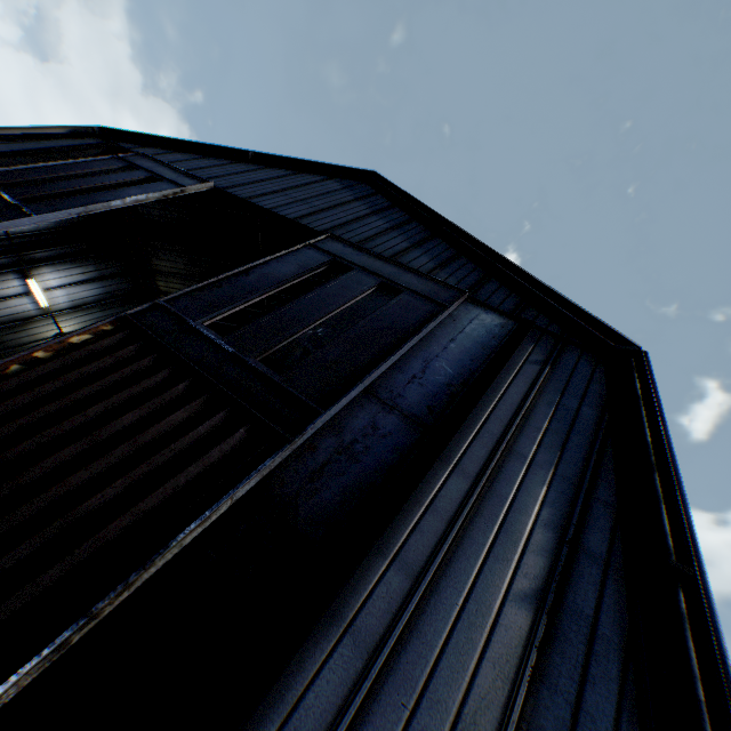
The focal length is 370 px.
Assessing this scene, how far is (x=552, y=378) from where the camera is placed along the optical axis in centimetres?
743

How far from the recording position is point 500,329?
336 inches

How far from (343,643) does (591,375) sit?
22.4 ft

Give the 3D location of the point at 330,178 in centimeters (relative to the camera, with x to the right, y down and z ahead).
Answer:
(-152, -815, 1595)

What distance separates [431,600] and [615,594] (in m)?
2.32

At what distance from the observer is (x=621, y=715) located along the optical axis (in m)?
3.64

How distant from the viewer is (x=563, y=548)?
483cm

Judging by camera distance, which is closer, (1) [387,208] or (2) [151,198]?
(2) [151,198]

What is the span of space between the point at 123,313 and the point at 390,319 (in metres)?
5.34

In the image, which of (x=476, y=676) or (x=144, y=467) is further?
(x=144, y=467)

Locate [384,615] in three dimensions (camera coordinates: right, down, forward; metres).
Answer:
(0.21, 2.77, 4.05)

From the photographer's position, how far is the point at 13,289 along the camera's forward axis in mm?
18266

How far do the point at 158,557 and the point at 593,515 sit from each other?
568 cm

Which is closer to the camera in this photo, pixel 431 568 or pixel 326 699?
pixel 326 699

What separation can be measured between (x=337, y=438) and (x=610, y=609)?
403cm

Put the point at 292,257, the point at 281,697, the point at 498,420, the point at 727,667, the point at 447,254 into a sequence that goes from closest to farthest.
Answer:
the point at 281,697
the point at 727,667
the point at 498,420
the point at 292,257
the point at 447,254

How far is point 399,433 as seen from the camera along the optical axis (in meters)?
5.93

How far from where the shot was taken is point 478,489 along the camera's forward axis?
5355 mm

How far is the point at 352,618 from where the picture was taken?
4000 mm

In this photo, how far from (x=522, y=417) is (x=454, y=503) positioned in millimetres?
2316

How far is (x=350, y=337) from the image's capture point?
7430mm

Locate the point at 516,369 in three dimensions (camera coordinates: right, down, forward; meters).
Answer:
(3.12, 0.08, 7.52)

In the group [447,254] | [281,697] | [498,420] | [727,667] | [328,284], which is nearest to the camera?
[281,697]
